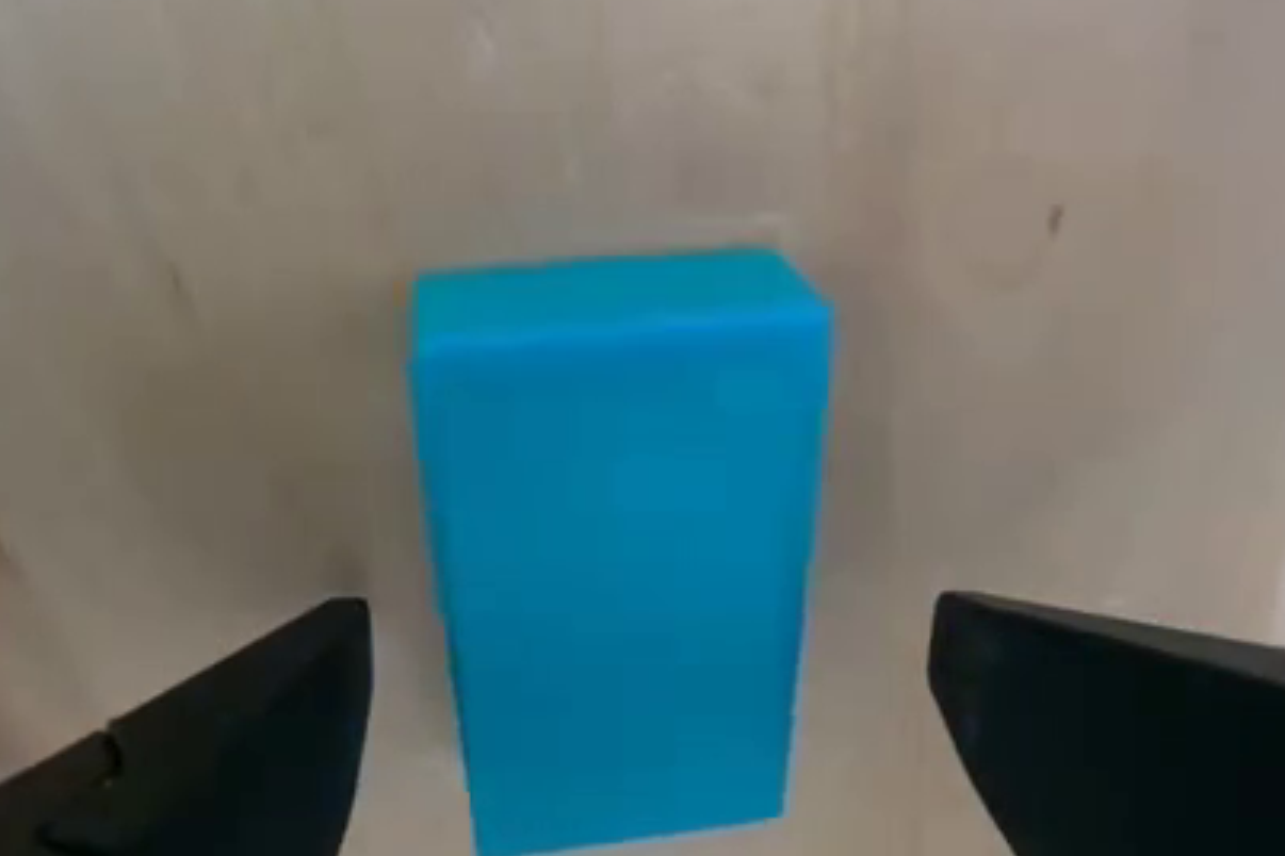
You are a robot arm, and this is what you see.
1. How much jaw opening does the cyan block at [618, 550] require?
About 0.034 m, judging by the image.
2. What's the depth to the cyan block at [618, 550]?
Approximately 0.092 m.
